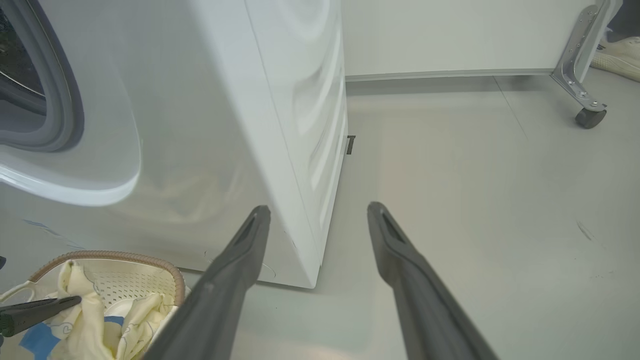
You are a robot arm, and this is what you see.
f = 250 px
Find the depth of the pale skirting strip at <425, 74>.
[a] 276.0 cm [b] 141.2 cm [c] 72.3 cm [d] 539.3 cm
c
how far away is the spot at <383, 251> from the camera in this shot
[a] 8.9 cm [b] 5.6 cm
a
I need the depth offset of the slanted metal leg at <582, 55> relative to the spot at <369, 314>, please.
[a] 23.7 cm [b] 38.2 cm
a
Given the grey floor at <475, 200> and the white wall at <449, 34>, return the one closer to the camera.
[a] the white wall [b] the grey floor
b
which one closer to camera, the spot at <489, 99> or the small dark caster at <589, 118>?
[a] the spot at <489, 99> [b] the small dark caster at <589, 118>
b
Is the spot at <346, 261> or is the spot at <342, 75> the farther one from the camera?
[a] the spot at <346, 261> [b] the spot at <342, 75>
b
